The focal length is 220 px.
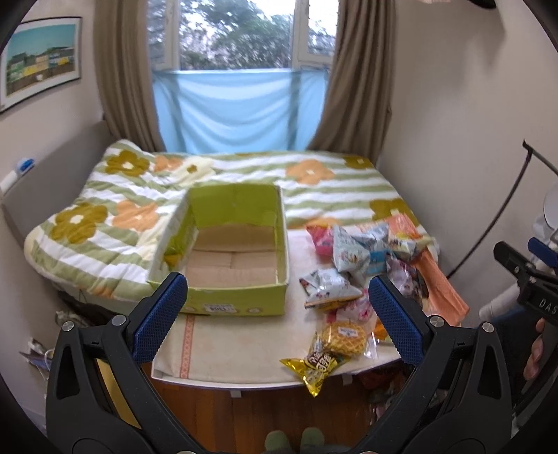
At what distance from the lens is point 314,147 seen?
1.634 meters

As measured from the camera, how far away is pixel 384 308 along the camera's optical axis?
0.091 meters

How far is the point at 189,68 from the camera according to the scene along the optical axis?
1.222 m

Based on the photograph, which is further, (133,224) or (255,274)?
(133,224)

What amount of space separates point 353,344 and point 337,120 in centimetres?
154.7

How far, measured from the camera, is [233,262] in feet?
1.745

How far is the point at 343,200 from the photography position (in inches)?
44.19

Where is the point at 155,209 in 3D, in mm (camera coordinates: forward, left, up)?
(1001, 649, 38)

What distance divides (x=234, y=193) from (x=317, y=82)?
1.292 m

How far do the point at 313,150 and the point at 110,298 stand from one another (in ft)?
5.350

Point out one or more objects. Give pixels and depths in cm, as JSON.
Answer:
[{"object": "small white table", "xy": [244, 353], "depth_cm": 35.0}, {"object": "yellow packet", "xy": [314, 368], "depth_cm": 28.5}, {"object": "empty green cardboard box", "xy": [241, 304], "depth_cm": 36.6}, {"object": "waffle packet", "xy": [344, 337], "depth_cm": 34.5}, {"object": "orange cloth", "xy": [443, 283], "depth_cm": 40.4}, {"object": "flowered quilt", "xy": [140, 217], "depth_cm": 92.6}]

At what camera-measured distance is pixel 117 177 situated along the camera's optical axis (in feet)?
3.318

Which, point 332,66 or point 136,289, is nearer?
point 136,289

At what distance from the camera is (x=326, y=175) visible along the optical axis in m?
1.314

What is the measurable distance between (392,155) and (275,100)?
948 millimetres

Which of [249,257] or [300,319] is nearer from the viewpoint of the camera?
[300,319]

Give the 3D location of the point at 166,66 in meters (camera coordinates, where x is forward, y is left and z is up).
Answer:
(1.162, 0.842, 1.118)

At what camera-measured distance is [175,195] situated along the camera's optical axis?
1.105 meters
